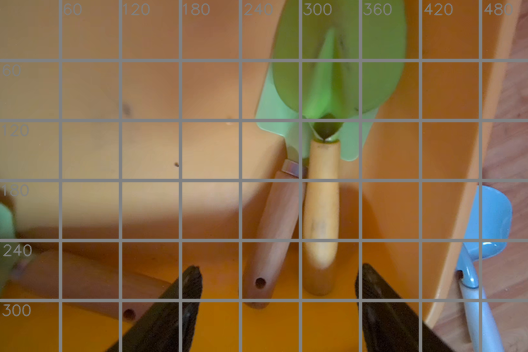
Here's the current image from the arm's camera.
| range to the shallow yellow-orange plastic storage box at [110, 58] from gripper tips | 0.139 m |
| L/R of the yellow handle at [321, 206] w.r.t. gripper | right |
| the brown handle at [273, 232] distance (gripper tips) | 0.044 m |
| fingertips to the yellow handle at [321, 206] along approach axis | 0.045 m |
